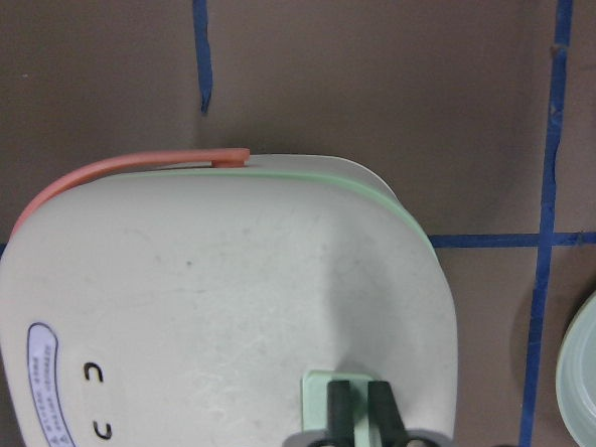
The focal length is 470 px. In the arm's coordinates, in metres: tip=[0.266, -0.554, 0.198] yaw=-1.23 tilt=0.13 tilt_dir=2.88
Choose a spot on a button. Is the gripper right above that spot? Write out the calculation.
Button: at (317, 387)
Where the gripper would land: (360, 265)
Error right in the image ≈ -0.014 m
Error up in the image ≈ 0.007 m, ignoring height (the point only appears below the landing spot because of the viewpoint)
Image right, in the arm's axes = (cos(yaw), sin(yaw)) = (cos(-1.23), sin(-1.23)) = (0.334, -0.942)
Image up, in the arm's axes = (-sin(yaw), cos(yaw)) = (0.942, 0.334)
Move = error right × image right + error up × image up = -0.014 × (0.334, -0.942) + 0.007 × (0.942, 0.334) = (0.002, 0.016) m
New position = tip + move = (0.266, -0.554) + (0.002, 0.016) = (0.268, -0.538) m
Distance to move = √(0.002² + 0.016²) = 0.016 m
Lined up (within 0.02 m)? 0.016 < 0.02, so yes
